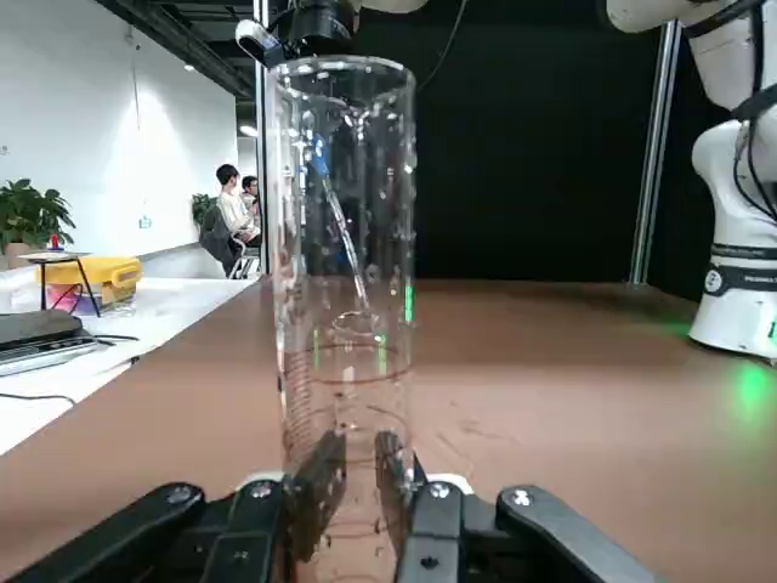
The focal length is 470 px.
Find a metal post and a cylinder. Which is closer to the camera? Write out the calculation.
Metal post: pixel (668, 79), depth ≈ 134.9 cm
Cylinder: pixel (341, 122), depth ≈ 10.2 cm
Comparison: 10.2 < 134.9
Closer to the camera: cylinder
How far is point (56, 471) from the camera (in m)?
0.423
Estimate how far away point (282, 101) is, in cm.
10.3
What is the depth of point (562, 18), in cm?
133.0
